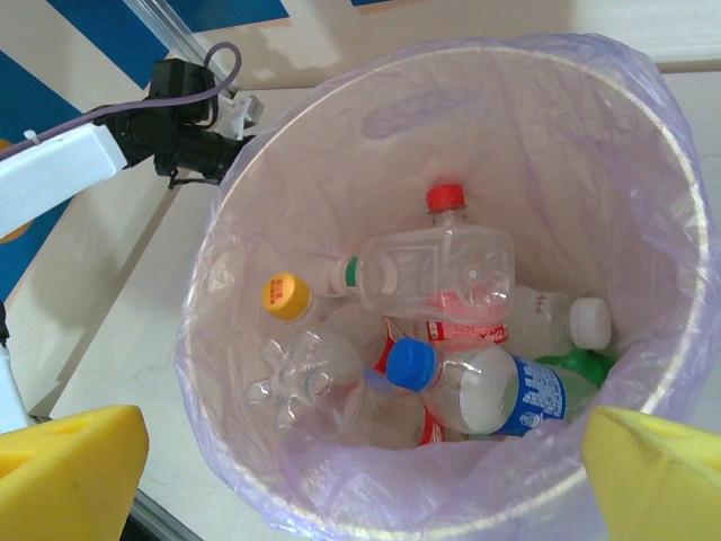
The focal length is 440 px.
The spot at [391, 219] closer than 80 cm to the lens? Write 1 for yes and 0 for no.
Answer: 1
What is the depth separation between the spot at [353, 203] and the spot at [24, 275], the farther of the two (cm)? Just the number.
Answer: 35.0
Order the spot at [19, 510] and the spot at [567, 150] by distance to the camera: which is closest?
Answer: spot at [19, 510]
